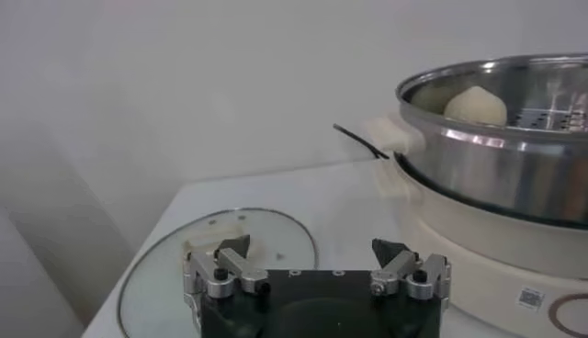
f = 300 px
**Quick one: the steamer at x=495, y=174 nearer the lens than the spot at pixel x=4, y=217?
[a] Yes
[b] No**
a

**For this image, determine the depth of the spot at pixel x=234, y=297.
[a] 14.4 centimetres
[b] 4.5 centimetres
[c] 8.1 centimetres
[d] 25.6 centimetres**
a

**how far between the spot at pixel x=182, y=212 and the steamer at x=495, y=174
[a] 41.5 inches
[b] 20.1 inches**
b

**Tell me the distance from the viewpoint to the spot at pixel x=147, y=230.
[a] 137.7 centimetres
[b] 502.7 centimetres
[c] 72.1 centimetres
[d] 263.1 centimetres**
c

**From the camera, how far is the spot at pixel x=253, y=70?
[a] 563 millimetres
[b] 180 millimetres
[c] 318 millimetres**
a

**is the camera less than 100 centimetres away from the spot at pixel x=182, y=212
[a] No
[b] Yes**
b

